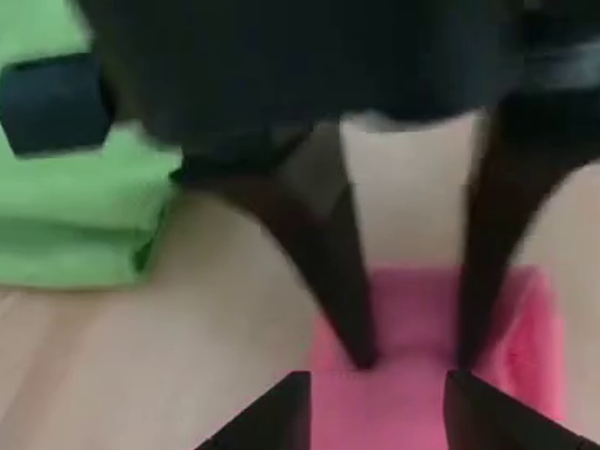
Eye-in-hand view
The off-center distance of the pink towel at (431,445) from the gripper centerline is 0.7 inches right.
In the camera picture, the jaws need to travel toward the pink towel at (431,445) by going down.
